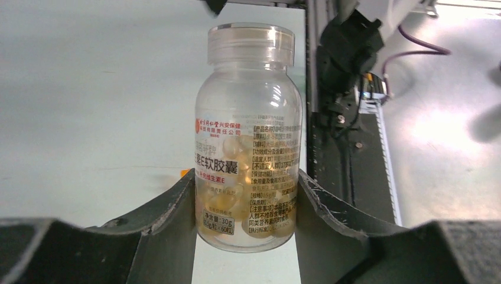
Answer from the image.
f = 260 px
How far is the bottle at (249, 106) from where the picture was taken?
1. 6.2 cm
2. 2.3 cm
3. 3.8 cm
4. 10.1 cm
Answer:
4. 10.1 cm
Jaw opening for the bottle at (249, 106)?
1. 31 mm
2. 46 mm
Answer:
2. 46 mm
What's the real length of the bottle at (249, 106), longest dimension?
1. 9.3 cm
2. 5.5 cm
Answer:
1. 9.3 cm
